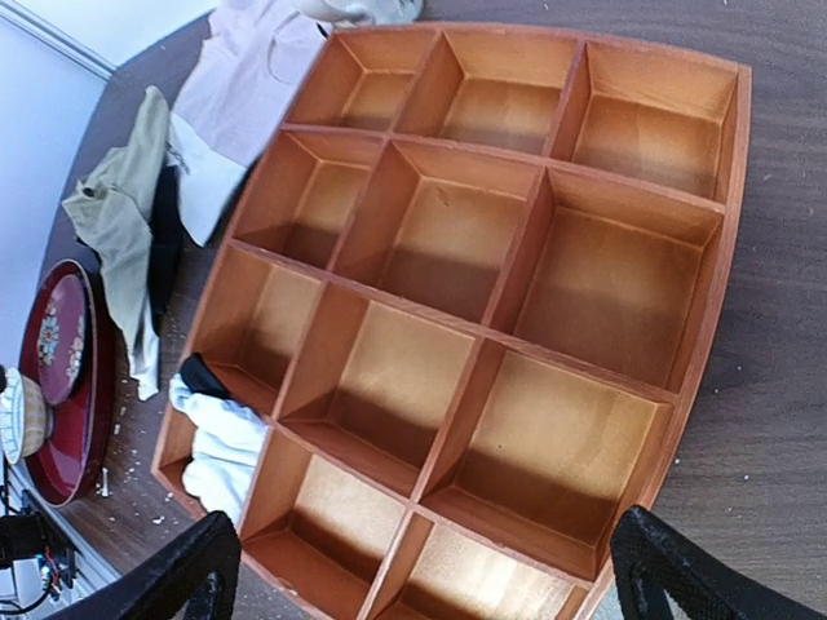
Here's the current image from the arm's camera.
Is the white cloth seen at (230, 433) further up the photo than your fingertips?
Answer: yes
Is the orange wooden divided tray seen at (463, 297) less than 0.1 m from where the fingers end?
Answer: no
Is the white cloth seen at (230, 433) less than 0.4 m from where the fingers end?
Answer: yes
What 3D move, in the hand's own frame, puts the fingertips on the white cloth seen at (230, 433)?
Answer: left 0.110 m, down 0.071 m, forward 0.120 m
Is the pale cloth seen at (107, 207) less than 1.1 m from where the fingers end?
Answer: yes
